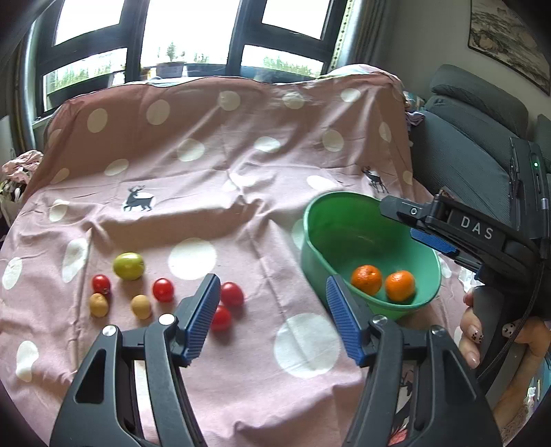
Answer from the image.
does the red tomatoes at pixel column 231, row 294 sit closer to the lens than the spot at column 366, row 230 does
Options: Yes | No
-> Yes
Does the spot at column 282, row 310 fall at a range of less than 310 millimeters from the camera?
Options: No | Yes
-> Yes
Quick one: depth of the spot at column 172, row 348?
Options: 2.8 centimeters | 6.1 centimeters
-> 6.1 centimeters
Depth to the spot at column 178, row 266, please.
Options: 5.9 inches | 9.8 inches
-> 9.8 inches
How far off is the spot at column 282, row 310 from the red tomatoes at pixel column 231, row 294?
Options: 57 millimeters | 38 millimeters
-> 57 millimeters
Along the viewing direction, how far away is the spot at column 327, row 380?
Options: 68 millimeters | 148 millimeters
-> 148 millimeters
